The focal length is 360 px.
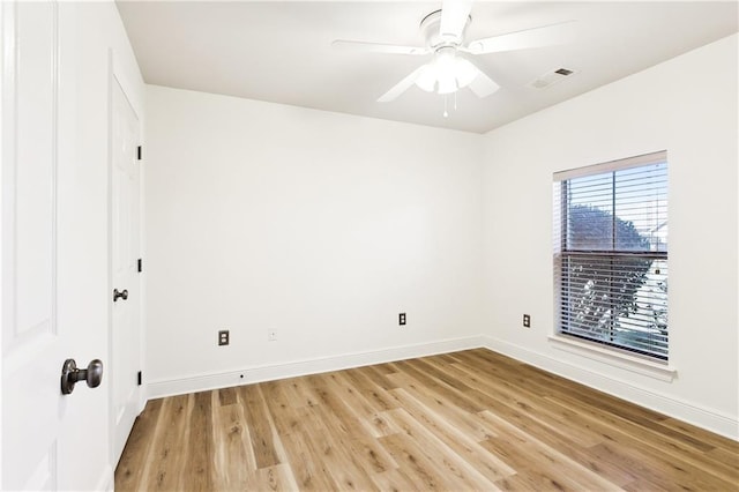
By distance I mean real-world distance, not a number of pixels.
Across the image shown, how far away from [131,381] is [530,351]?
338 cm

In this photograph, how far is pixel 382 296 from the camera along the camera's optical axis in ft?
12.2

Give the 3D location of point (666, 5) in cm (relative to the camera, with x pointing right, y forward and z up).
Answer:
(158, 193, 128)

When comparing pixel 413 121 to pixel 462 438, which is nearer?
pixel 462 438

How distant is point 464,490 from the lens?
1779 millimetres

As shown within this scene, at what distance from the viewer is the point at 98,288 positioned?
5.20 feet

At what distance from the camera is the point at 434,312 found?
3.98 m

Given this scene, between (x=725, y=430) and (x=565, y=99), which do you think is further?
(x=565, y=99)

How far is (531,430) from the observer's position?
7.65 feet

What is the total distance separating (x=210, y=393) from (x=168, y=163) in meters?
1.88

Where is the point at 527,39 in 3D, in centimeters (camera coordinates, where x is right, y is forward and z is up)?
(77, 177, 100)

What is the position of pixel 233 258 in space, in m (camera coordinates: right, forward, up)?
(-1.17, 3.12, -0.10)

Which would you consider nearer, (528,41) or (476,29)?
(528,41)

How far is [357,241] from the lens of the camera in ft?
11.8

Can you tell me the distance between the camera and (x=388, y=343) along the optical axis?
147 inches

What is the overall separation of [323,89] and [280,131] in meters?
0.58

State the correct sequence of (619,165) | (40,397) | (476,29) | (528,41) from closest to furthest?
(40,397) < (528,41) < (476,29) < (619,165)

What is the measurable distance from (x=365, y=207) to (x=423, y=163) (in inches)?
33.7

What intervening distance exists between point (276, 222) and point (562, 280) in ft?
8.88

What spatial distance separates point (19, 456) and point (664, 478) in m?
2.59

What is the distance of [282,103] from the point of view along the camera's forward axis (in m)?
3.25

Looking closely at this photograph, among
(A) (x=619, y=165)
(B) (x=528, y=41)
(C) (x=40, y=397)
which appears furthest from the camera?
(A) (x=619, y=165)

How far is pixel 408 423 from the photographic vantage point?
2.43 meters
